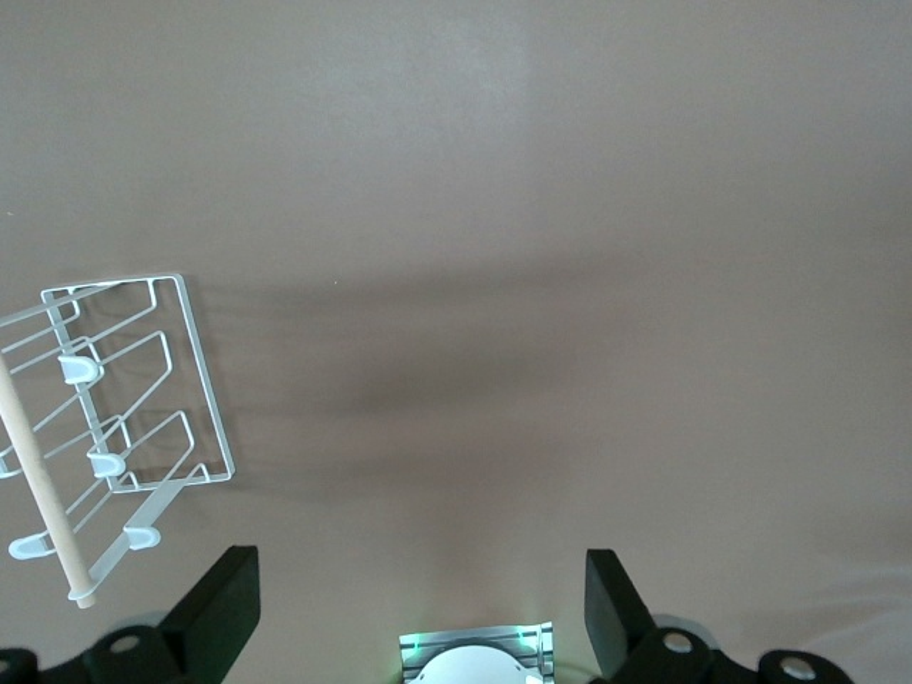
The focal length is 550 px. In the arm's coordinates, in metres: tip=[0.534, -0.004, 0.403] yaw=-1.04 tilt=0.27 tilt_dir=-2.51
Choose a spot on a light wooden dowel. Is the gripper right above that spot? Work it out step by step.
Light wooden dowel: at (14, 416)
Where the gripper would land: (437, 267)
Error right in the image ~ -0.303 m
Error up in the image ~ -0.062 m
Image right, in the arm's axes = (cos(yaw), sin(yaw)) = (cos(-1.04), sin(-1.04)) = (0.506, -0.862)
Image up, in the arm's axes = (-sin(yaw), cos(yaw)) = (0.862, 0.506)
Move = error right * image right + error up * image up = -0.303 * (0.506, -0.862) + (-0.062) * (0.862, 0.506) = (-0.207, 0.230) m
Goal = tip + move = (0.534, -0.004) + (-0.207, 0.230) = (0.327, 0.226) m
Length of the move = sqrt((-0.207)**2 + 0.230**2) = 0.309 m
Lined up (within 0.02 m)? 0.309 >= 0.02, so no
